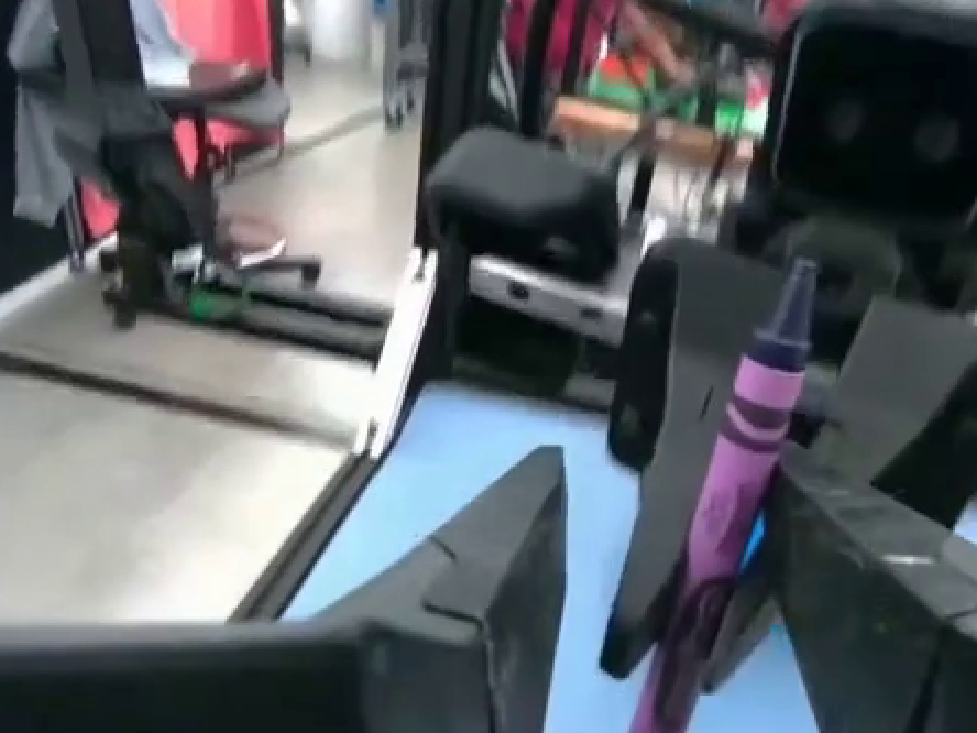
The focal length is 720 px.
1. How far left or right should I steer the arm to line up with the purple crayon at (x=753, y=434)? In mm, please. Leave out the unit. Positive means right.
10
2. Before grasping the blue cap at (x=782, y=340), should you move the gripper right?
yes
